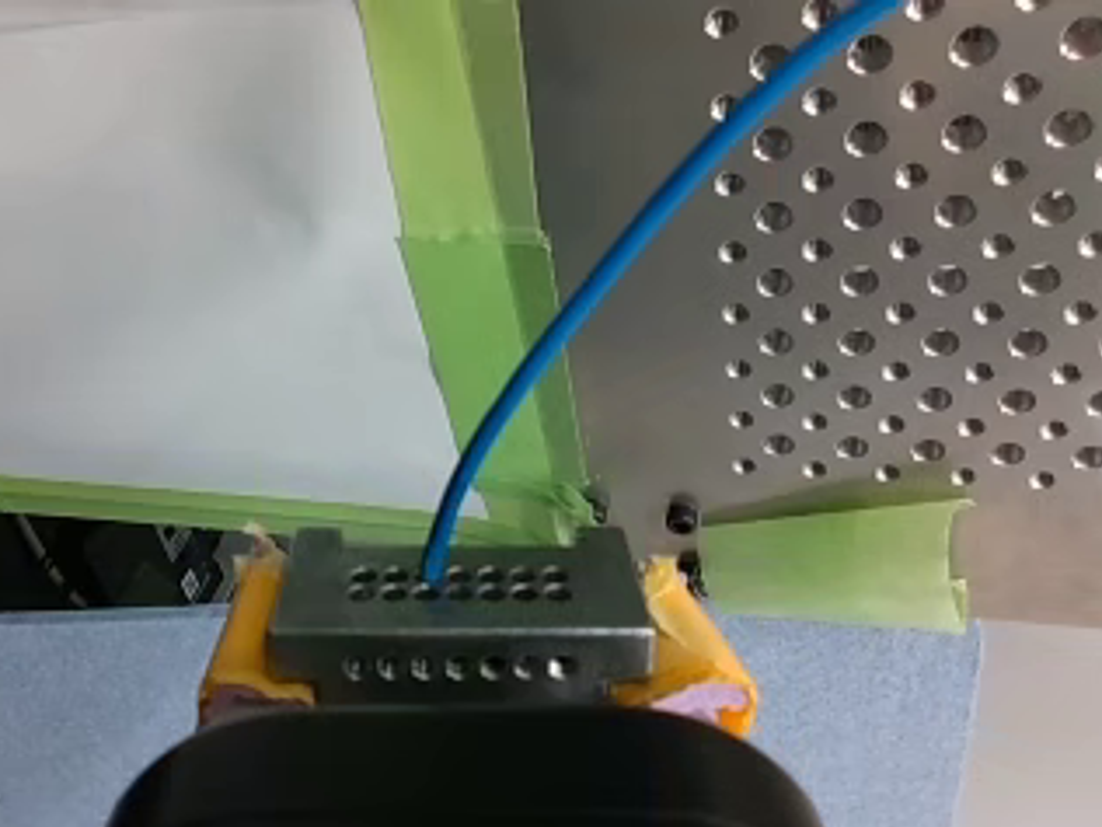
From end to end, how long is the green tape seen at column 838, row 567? Probably 74 mm.
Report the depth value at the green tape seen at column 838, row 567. Close to 326 mm.
